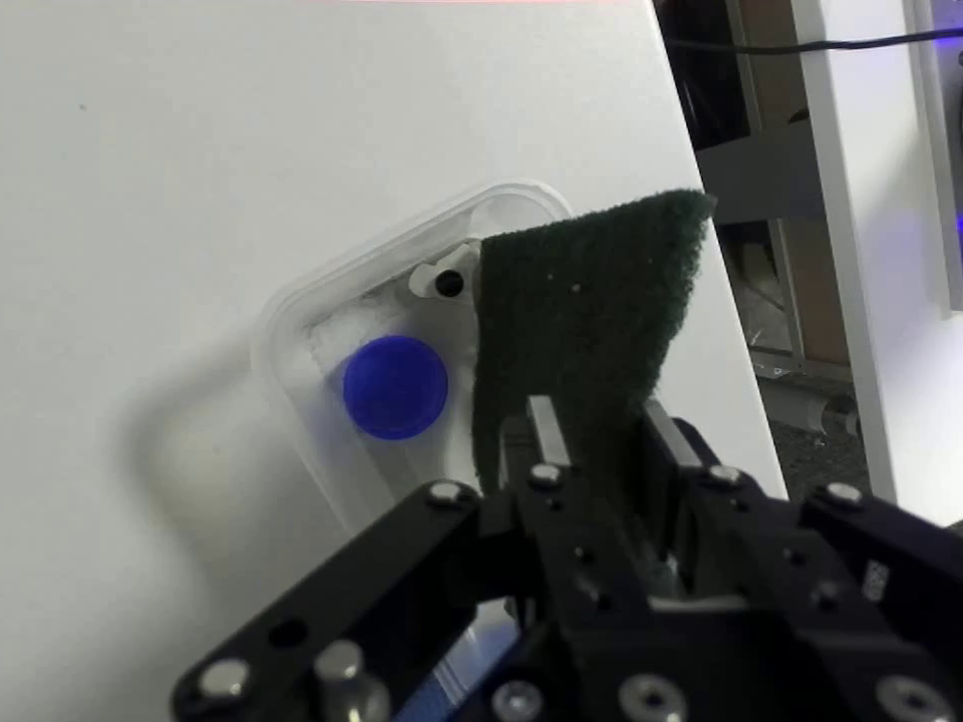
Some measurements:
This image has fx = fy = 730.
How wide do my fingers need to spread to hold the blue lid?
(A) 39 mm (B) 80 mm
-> (A) 39 mm
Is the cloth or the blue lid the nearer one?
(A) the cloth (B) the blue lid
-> (A) the cloth
